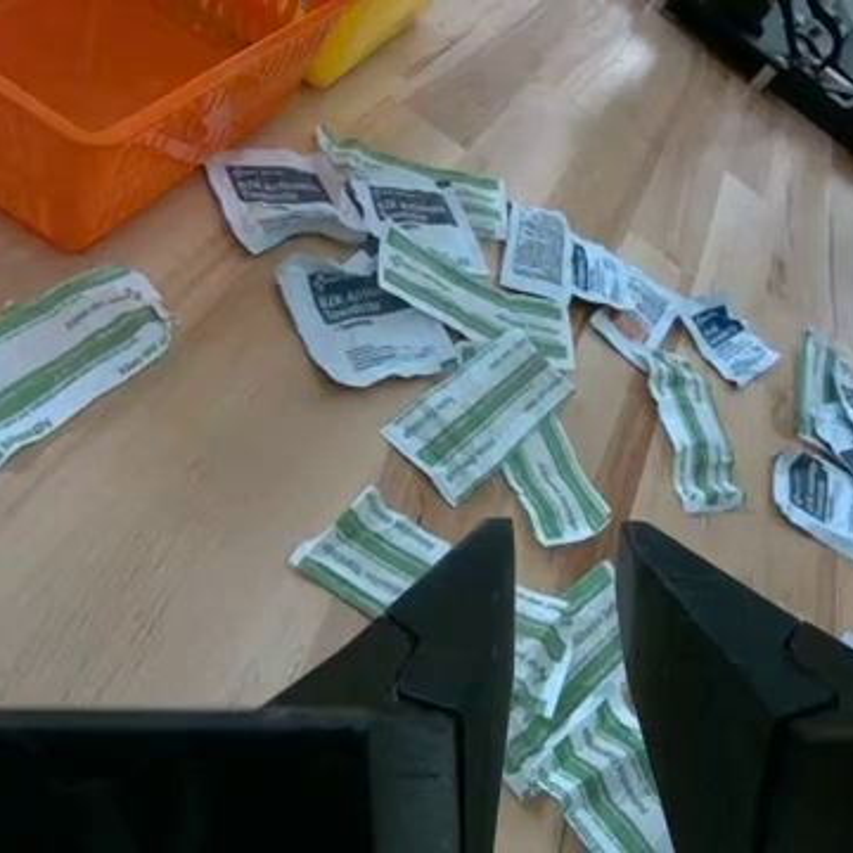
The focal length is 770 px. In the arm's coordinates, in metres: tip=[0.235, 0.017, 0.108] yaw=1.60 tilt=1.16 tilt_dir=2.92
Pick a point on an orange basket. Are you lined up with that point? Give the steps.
Orange basket: at (67, 138)
Where the gripper would land if it went straight down: (316, 788)
Offset right in the image: about -0.102 m
Offset up in the image: about 0.113 m
Image right, in the arm's axes = (cos(yaw), sin(yaw)) = (cos(1.60), sin(1.60)) = (-0.029, 1.000)
Image up, in the arm's axes = (-sin(yaw), cos(yaw)) = (-1.000, -0.029)
Move = offset right * image right + offset up * image up = -0.102 * (-0.029, 1.000) + 0.113 * (-1.000, -0.029) = (-0.110, -0.105) m
Goal = tip + move = (0.235, 0.017) + (-0.110, -0.105) = (0.125, -0.088) m
Distance to move = sqrt((-0.110)^2 + (-0.105)^2) = 0.152 m
Lined up (within 0.02 m)? 0.152 >= 0.02, so no
